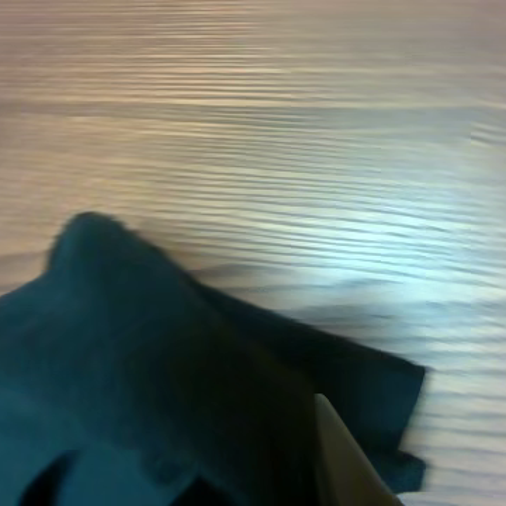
Quick one: fingertip distance to the black fabric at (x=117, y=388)? Roughly is fine. -> 11 centimeters
